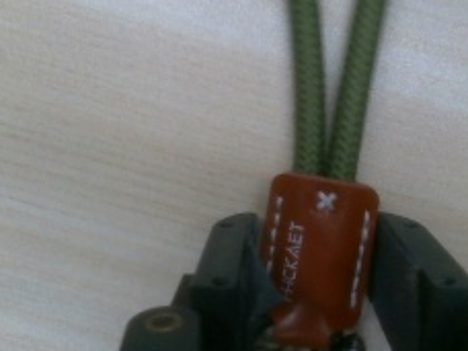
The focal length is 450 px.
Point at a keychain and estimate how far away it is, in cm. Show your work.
Location: (319, 253)
Edges: (271, 188), (376, 193)
Apparent span = √((376 − 271)² + (193 − 188)²) = 105 px
Real span ≈ 2.0 cm
Depth = focal length × real span ÷ apparent span = 450 × 2.0 ÷ 105 = 8.6 cm
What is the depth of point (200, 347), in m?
0.063
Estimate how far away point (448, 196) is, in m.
0.110
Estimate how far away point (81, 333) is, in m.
0.116
